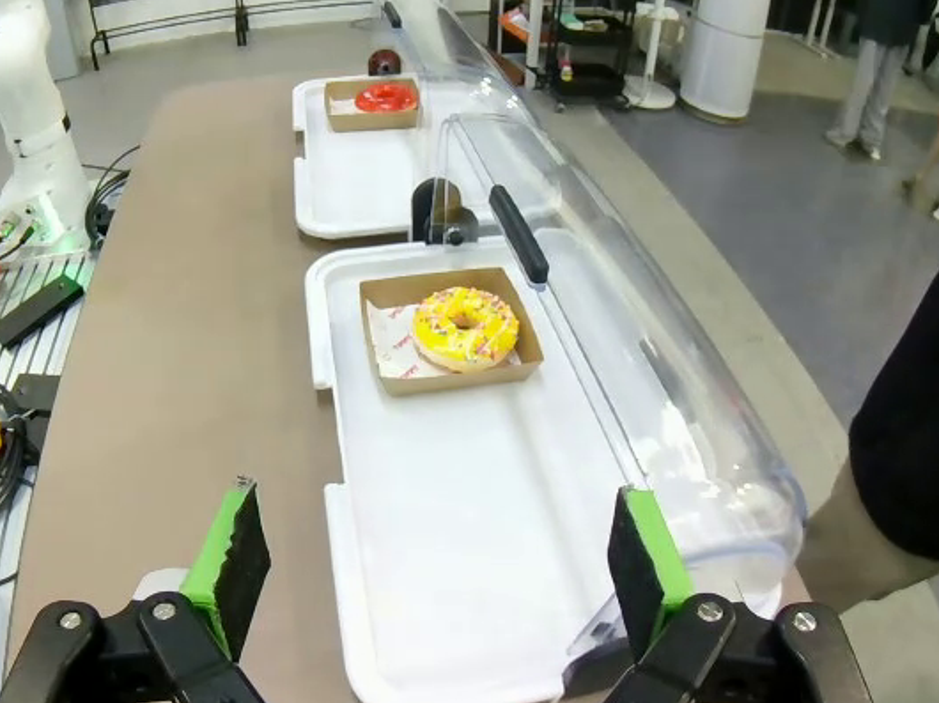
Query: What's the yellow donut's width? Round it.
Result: 9 cm.
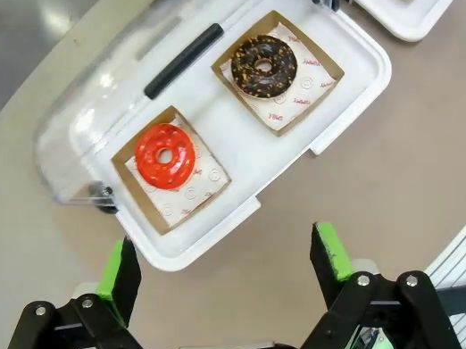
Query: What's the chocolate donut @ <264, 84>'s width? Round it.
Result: 9 cm.
